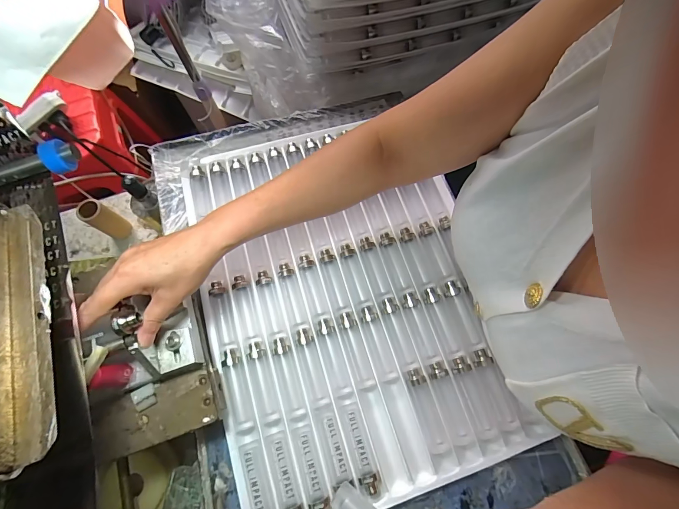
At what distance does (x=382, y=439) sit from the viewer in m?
0.369

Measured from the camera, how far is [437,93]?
0.290 meters

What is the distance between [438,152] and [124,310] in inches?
12.34

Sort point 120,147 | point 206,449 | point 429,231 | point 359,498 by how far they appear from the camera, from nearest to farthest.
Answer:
point 359,498
point 206,449
point 429,231
point 120,147

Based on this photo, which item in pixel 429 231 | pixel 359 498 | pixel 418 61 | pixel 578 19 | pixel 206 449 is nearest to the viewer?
pixel 578 19

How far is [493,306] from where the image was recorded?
29.8 centimetres

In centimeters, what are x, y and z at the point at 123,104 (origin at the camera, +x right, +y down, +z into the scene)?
(-59.0, -40.8, 92.2)

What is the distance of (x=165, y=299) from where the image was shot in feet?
0.968

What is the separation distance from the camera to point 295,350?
38.6 cm

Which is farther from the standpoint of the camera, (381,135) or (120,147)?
(120,147)

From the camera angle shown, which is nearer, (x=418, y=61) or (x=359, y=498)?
(x=359, y=498)

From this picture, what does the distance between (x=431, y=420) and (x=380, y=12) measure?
557 mm

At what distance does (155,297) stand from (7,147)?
0.167 m

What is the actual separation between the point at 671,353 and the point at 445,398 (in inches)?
8.65

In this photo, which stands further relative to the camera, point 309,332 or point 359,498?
point 309,332

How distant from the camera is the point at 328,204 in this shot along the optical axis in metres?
0.349

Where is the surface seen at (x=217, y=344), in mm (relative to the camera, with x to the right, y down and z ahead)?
(-139, 102, 385)

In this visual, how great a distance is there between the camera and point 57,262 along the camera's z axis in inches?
10.40

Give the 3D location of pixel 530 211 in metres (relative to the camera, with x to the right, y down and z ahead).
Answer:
(0.140, -0.032, 0.248)

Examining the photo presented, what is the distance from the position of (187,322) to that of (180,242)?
0.090 metres

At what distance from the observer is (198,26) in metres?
1.031

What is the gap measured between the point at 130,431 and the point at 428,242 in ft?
1.264

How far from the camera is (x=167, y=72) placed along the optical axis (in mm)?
990
